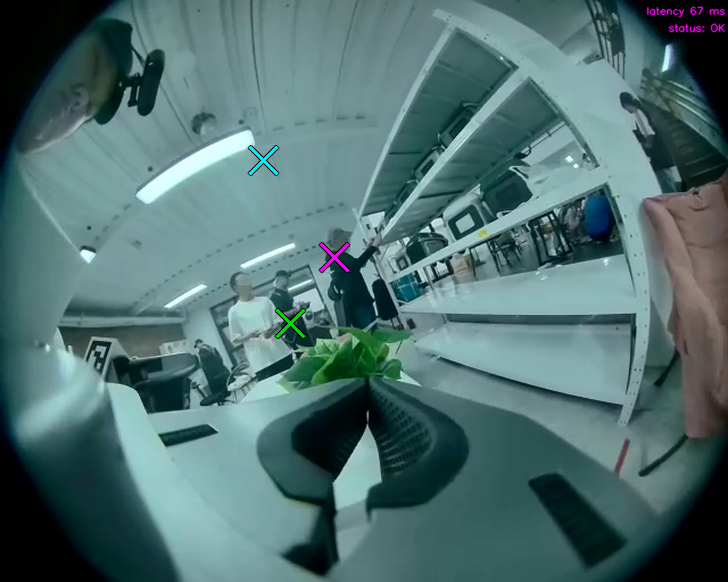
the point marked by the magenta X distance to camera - 1.8 m
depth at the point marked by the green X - 2.3 m
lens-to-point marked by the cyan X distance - 1.7 m
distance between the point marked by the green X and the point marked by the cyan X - 2.2 m
